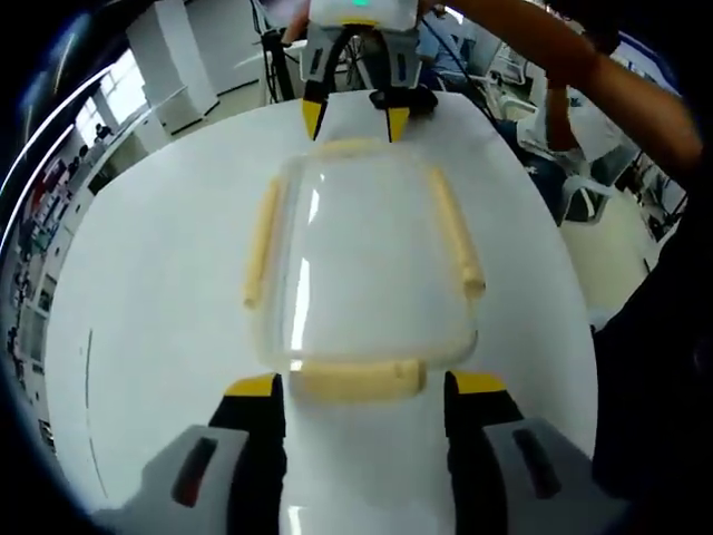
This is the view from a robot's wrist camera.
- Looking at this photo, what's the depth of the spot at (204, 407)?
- Approximately 11.8 centimetres.
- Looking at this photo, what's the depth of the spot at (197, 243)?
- Approximately 19.0 centimetres.
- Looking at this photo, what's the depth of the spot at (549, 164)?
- Approximately 45.2 centimetres.
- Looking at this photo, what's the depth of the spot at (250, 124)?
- Approximately 31.1 centimetres.
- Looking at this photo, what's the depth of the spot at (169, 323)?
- Approximately 15.1 centimetres.
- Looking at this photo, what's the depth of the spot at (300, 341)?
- Approximately 14.0 centimetres.
